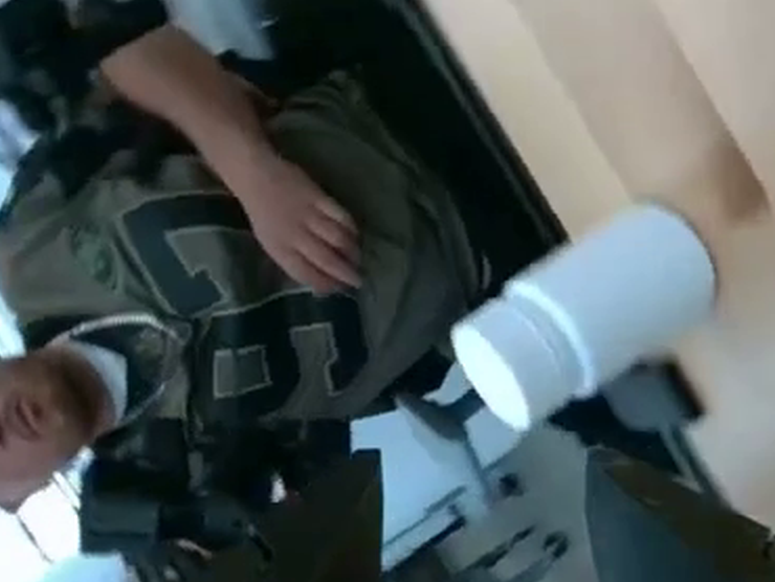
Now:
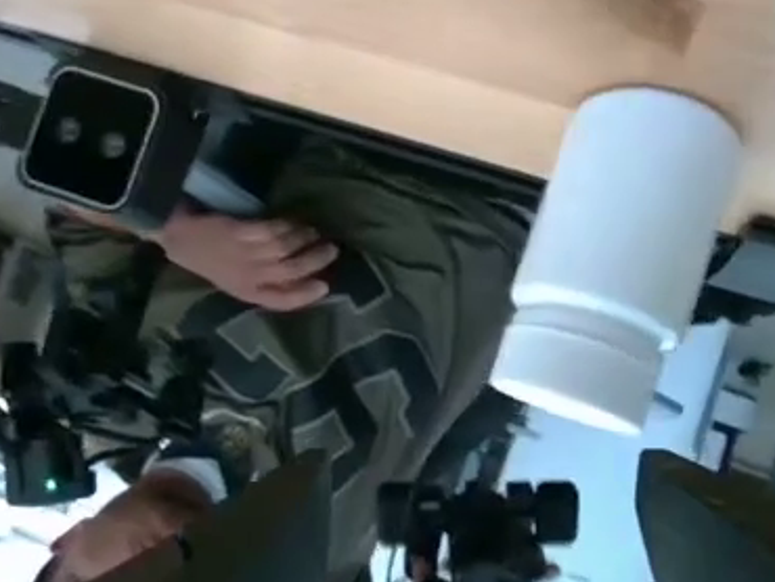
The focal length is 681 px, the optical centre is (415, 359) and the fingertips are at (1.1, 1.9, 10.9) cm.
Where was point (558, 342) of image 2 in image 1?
[526, 330]
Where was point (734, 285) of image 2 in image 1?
[613, 396]
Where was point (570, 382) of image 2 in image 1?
[515, 360]
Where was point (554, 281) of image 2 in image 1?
[551, 292]
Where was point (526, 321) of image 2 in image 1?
[514, 302]
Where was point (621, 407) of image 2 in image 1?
[534, 404]
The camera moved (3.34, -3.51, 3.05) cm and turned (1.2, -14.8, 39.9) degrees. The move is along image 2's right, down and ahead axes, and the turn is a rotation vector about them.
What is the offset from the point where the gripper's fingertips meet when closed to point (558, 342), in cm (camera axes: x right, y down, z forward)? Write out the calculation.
Match in image 1: (526, 330)
Lens distortion: small
Without the rotation = (526, 330) rotated by (-1.2, 14.8, -39.9) degrees = (659, 211)
Shift in y = 211 - 342 = -131 px
Pixels from centre = 211 - 359 = -148 px
Depth = (focal length × move down - pixels from centre × move ahead) / shift = (681 × (-3.51) - (-148) × 3.05) / (-131) = (-2390.31 - (-451.4)) / (-131) = -1938.91 / (-131) = 14.8 cm
Right of the camera = (x - centre x) × depth / focal length = (558 - 415) × 14.8 / 681 = 3.1 cm
Down from the camera = (y - centre y) × depth / focal length = (342 - 359) × 14.8 / 681 = -0.4 cm
From the fingertips = (right, down, depth) - fingertips = (3.1, -0.4, 14.8) - (1.1, 1.9, 10.9) = (2.0, -2.3, 3.9) cm
Would the fingertips close on that exact spot? no
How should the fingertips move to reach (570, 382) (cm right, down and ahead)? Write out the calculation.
Match in image 1: (515, 360)
Lens distortion: small
Without the rotation = (515, 360) rotated by (-1.2, 14.8, -39.9) degrees = (671, 243)
Shift in y = 243 - 382 = -139 px
Pixels from centre = 243 - 359 = -116 px
Depth = (focal length × move down - pixels from centre × move ahead) / shift = (681 × (-3.51) - (-116) × 3.05) / (-139) = (-2390.31 - (-353.8)) / (-139) = -2036.51 / (-139) = 14.7 cm
Right of the camera = (x - centre x) × depth / focal length = (570 - 415) × 14.7 / 681 = 3.3 cm
Down from the camera = (y - centre y) × depth / focal length = (382 - 359) × 14.7 / 681 = 0.5 cm
From the fingertips = (right, down, depth) - fingertips = (3.3, 0.5, 14.7) - (1.1, 1.9, 10.9) = (2.2, -1.4, 3.8) cm
Would the fingertips close on that exact spot? no
